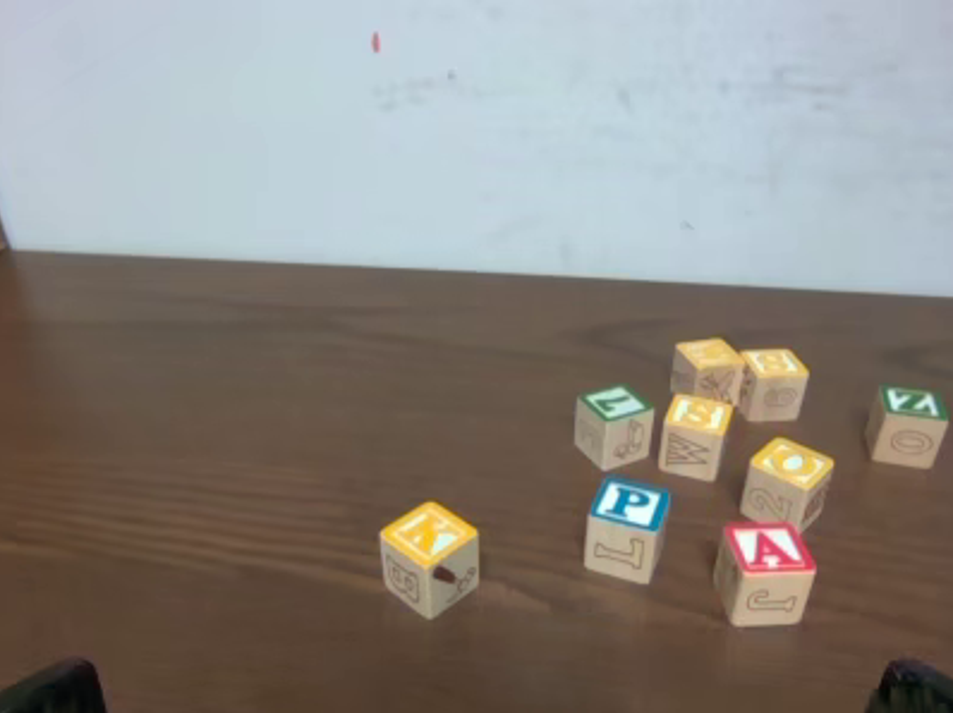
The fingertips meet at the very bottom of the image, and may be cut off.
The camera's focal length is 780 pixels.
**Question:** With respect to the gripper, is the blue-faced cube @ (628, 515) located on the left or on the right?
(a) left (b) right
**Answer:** b

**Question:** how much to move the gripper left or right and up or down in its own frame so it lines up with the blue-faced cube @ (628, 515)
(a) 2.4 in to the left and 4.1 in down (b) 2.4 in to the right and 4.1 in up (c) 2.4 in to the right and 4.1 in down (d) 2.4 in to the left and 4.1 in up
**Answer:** c

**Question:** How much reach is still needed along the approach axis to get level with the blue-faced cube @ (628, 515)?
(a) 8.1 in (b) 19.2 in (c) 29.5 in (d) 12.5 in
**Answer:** a

